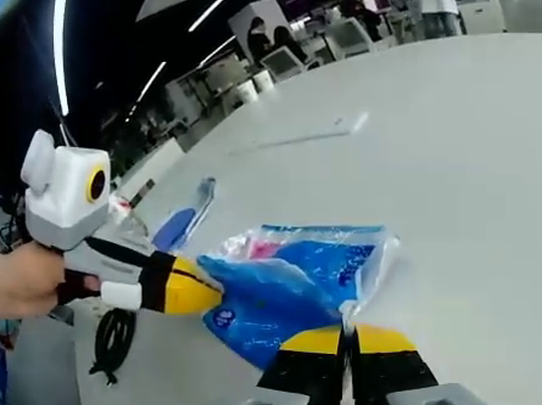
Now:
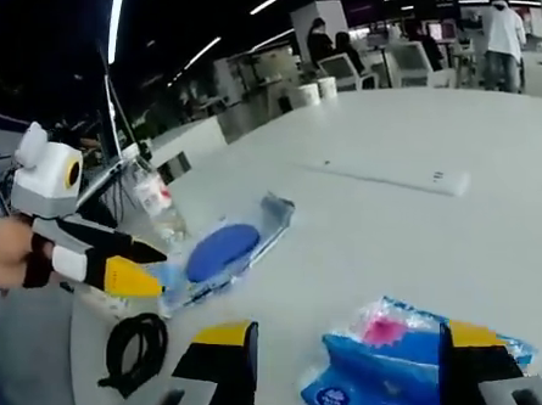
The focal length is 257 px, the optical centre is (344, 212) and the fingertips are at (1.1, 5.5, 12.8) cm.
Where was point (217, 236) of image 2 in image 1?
[166, 226]
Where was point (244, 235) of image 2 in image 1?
[184, 217]
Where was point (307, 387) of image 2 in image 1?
[207, 313]
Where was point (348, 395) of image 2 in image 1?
[235, 313]
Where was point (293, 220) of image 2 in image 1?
[217, 192]
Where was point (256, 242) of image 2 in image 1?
[191, 218]
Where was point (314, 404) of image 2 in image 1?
[211, 325]
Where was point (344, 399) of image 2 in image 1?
[231, 316]
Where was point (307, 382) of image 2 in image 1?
[207, 309]
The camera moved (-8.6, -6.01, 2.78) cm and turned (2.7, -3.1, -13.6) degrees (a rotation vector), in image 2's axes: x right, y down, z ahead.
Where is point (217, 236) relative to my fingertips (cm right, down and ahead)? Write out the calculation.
Match in image 1: (166, 226)
Lens distortion: too large to triangulate
Estimated depth ≈ 31.9 cm
Right of the camera ≈ -17.3 cm
Down from the camera ≈ 3.2 cm
From the fingertips = (right, down, depth) - fingertips = (-17.3, 3.2, 31.9) - (1.1, 5.5, 12.8) = (-18.4, -2.3, 19.1) cm
If I closed now, would that point be between the fingertips? no
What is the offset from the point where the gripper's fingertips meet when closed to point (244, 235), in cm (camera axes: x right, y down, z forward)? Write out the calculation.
Match in image 1: (184, 217)
Lens distortion: too large to triangulate
Estimated depth ≈ 30.8 cm
Right of the camera ≈ -12.8 cm
Down from the camera ≈ 2.9 cm
From the fingertips = (right, down, depth) - fingertips = (-12.8, 2.9, 30.8) - (1.1, 5.5, 12.8) = (-13.9, -2.6, 18.0) cm
If I closed now, would that point be between the fingertips? no
